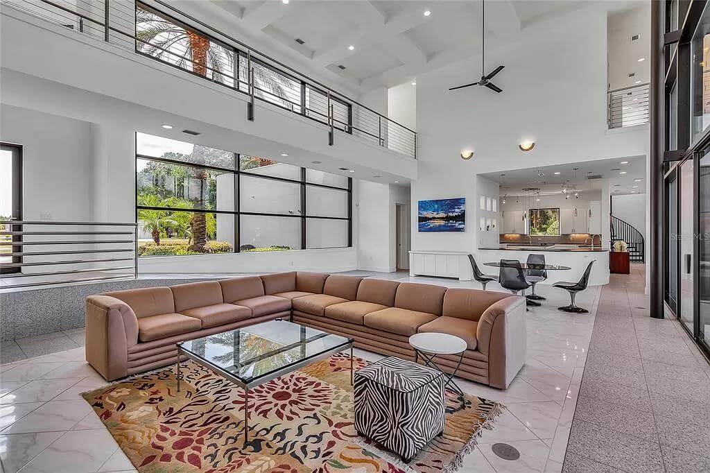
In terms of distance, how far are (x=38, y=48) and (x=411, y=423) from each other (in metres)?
4.95

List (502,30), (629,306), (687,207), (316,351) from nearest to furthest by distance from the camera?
(316,351), (687,207), (629,306), (502,30)

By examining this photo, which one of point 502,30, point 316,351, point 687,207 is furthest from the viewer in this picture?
point 502,30

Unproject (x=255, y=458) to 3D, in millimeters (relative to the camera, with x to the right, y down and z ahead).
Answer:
(-598, 1336, 2080)

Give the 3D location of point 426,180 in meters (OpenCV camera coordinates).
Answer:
(2.10, -1.63, 10.12)

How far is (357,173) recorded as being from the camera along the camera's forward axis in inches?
355

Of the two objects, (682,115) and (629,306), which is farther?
(629,306)

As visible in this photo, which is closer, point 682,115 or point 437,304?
point 437,304

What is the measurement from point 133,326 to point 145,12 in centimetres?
606

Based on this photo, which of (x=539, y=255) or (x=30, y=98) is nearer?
(x=30, y=98)

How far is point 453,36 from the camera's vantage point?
360 inches

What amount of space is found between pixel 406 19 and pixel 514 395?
26.5 ft

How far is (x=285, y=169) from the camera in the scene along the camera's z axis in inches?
376

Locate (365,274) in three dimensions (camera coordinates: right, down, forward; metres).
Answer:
(0.30, 1.16, 10.41)

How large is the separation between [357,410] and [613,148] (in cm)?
829

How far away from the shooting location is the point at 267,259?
893 centimetres

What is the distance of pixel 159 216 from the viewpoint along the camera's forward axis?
702 centimetres

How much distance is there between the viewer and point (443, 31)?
8.98 meters

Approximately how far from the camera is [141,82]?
4297 mm

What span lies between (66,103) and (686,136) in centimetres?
809

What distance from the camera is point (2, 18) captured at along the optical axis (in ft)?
10.8

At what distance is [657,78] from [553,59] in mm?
3318

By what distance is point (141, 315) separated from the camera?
3.72 m
